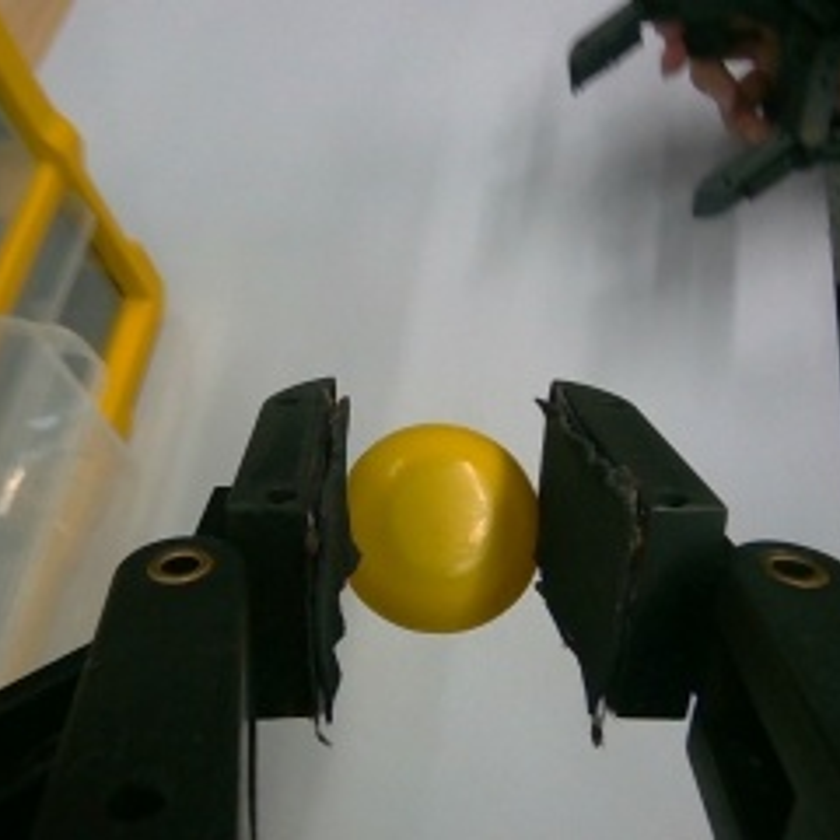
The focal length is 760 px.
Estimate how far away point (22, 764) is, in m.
0.064
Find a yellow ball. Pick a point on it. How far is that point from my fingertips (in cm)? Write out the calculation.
Where the fingertips would meet: pixel (435, 471), depth ≈ 11.4 cm
Yellow ball: pixel (439, 484), depth ≈ 8.8 cm
Forward = object depth − fingertip depth = 8.8 − 11.4 = -2.6 cm
Right of the fingertips ≈ -0.2 cm
Down from the fingertips ≈ 0.0 cm
Straight-line distance = √(forward² + right² + down²) = √((-2.6)² + (-0.2)² + 0.0²) = 2.6 cm
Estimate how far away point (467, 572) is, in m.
0.086
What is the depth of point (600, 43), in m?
0.336
